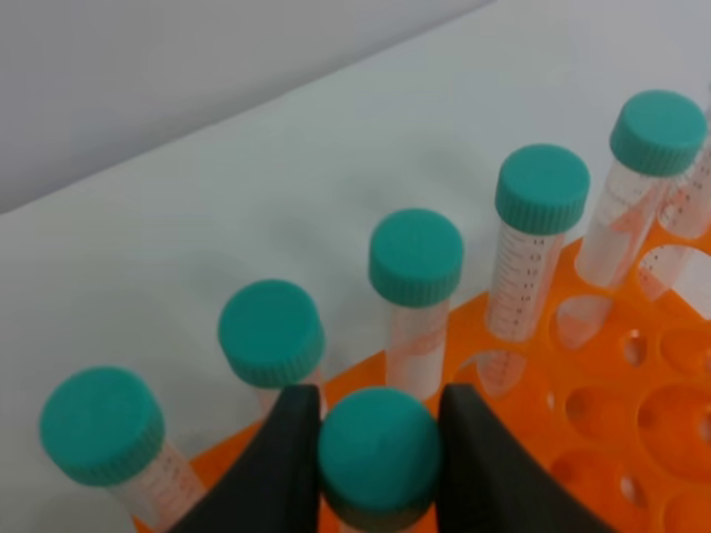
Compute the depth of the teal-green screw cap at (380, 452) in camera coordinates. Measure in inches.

4.1

